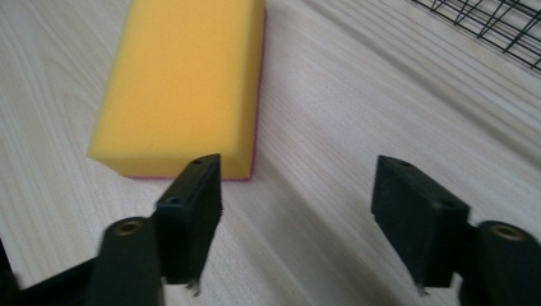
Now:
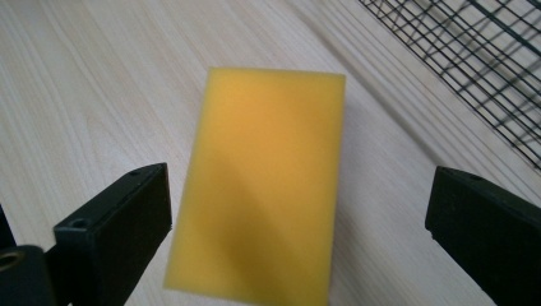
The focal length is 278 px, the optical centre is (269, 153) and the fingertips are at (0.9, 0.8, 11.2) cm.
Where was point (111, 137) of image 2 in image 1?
[67, 74]
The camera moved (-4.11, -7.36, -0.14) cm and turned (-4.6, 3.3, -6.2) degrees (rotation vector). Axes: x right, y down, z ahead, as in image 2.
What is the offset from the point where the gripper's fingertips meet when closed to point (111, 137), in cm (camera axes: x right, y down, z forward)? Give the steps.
Same point in image 1: (67, 74)
Lens distortion: small
Without the rotation = (67, 74) rotated by (4.6, -3.3, 6.2) degrees = (47, 21)
Shift in y = 21 − 137 = -116 px
Pixels from centre = 21 − 153 = -132 px
Depth = (focal length × move down − pixels from centre × move ahead) / shift = (278 × (-7.36) − (-132) × (-0.14)) / (-116) = (-2046.08 − 18.48) / (-116) = -2064.56 / (-116) = 17.8 cm
Right of the camera = (x − centre x) × depth / focal length = (111 − 269) × 17.8 / 278 = -10.1 cm
Down from the camera = (y − centre y) × depth / focal length = (137 − 153) × 17.8 / 278 = -1.0 cm
Offset = (right, down, depth) − fingertips = (-10.1, -1.0, 17.8) − (0.9, 0.8, 11.2) = (-11.0, -1.8, 6.6) cm
Would closing now pinch that exact spot? no
